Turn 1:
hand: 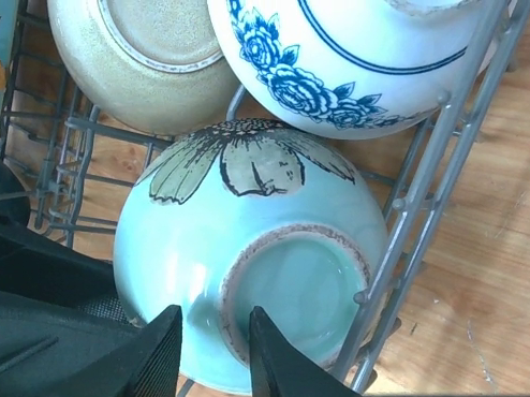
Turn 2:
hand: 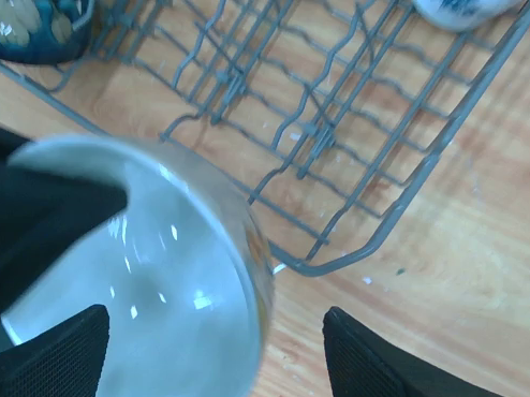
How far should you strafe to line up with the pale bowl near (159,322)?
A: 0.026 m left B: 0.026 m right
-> A: 0.026 m left
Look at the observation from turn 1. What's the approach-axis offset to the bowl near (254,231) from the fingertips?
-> 0.018 m
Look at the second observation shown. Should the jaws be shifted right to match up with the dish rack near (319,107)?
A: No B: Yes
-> B: Yes
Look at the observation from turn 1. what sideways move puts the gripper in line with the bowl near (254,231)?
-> 0.013 m right
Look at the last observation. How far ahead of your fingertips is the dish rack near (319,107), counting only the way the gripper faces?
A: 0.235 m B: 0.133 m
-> A: 0.235 m
